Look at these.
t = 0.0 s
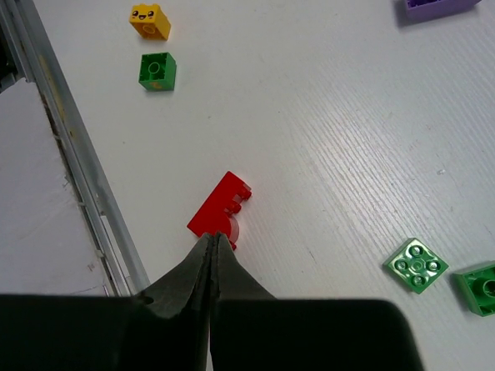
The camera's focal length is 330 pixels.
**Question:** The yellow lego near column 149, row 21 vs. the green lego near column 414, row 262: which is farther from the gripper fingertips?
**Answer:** yellow lego

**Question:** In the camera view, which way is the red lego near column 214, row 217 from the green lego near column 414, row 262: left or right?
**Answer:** left

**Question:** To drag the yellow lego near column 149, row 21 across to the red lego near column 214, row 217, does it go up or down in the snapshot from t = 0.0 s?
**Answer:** down

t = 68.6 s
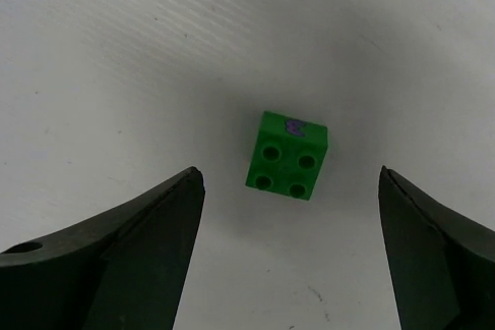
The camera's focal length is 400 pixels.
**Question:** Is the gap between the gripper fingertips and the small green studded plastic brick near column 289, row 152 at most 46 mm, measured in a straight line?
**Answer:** Yes.

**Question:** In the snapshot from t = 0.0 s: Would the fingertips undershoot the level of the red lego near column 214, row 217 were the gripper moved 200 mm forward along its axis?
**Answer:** No.

